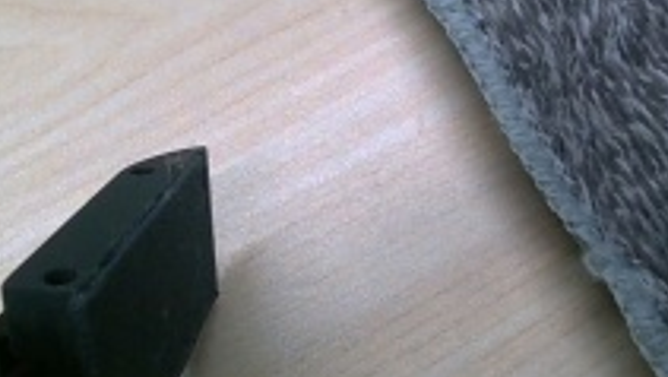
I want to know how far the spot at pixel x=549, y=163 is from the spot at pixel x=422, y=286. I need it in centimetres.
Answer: 2.7 centimeters
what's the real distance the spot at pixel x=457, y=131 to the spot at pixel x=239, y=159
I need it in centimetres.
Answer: 3.7 centimeters
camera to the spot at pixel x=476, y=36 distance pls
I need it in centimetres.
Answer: 10.4 centimeters
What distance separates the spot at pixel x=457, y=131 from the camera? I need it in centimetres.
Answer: 11.4 centimeters
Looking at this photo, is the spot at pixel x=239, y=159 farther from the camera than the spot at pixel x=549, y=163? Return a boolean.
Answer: True
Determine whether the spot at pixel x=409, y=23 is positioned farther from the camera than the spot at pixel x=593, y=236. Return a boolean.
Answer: True
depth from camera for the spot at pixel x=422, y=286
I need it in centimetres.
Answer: 10.6 centimeters
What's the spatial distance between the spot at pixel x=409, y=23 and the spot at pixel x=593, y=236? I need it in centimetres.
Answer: 5.3 centimeters
